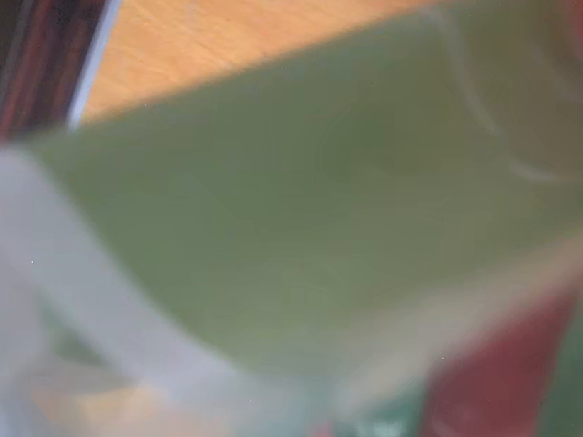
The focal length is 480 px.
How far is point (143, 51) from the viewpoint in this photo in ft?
1.39

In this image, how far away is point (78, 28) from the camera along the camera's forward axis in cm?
51.3

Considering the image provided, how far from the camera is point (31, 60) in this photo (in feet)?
1.63

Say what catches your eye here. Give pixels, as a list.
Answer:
- dragon fruit (501, 396)

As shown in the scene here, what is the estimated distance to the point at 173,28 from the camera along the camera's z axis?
403 mm

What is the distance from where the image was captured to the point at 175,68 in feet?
1.30

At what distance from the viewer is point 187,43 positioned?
392mm

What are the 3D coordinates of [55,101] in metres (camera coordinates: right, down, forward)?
(-0.272, -0.126, 0.538)

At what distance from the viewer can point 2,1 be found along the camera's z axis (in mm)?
451

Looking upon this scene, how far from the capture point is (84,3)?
0.51 m
